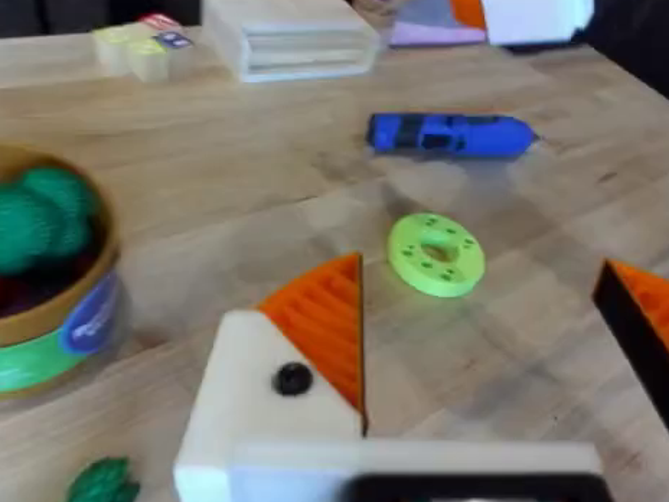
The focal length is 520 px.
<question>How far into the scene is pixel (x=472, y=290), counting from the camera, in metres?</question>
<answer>0.464 m</answer>
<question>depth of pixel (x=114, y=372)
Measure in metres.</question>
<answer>0.346 m</answer>
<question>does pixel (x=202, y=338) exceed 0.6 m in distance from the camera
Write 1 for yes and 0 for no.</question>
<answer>0</answer>
